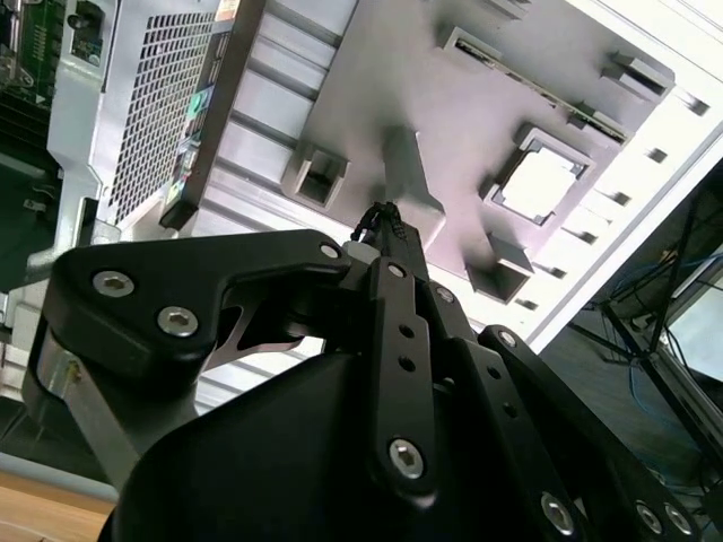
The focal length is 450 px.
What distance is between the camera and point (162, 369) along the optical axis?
0.070 meters

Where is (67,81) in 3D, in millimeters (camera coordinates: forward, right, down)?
(163, -108, -68)

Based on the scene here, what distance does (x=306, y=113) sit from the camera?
0.331 meters

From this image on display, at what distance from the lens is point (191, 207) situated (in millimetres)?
353

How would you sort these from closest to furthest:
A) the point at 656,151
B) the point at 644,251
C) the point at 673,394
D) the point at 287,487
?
the point at 287,487
the point at 656,151
the point at 673,394
the point at 644,251

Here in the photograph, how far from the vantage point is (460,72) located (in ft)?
1.012

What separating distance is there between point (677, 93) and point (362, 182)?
0.235 meters

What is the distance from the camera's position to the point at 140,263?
8.3cm

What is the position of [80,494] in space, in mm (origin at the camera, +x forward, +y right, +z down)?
(853, -539, 437)

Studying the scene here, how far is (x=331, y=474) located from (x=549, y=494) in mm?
35

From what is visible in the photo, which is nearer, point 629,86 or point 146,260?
point 146,260

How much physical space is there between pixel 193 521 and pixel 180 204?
327 millimetres

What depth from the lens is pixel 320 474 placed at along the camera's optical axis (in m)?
0.065

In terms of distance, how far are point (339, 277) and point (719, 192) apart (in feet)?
4.495

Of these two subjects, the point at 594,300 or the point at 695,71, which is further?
the point at 594,300

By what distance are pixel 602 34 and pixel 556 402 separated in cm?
28.9

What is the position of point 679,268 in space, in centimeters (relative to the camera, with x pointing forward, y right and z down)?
(113.6, 82.0, 0.2)

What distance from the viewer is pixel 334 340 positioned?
4.65 inches

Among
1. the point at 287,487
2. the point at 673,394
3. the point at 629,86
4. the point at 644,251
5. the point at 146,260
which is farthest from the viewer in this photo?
the point at 644,251

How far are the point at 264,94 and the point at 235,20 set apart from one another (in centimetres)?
5.3

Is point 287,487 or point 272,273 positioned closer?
point 287,487

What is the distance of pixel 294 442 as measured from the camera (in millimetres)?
68

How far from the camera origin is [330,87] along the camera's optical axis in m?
0.317
